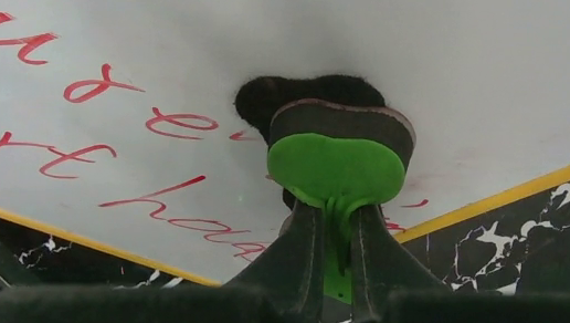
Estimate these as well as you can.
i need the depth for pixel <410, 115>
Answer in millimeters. 123 millimeters
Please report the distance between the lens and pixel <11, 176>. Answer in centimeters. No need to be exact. 19 centimeters
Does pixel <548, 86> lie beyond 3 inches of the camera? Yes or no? yes
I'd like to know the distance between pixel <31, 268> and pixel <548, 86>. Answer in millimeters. 276 millimeters
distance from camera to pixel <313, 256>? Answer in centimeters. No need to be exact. 9 centimeters
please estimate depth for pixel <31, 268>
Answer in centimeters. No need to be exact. 28 centimeters
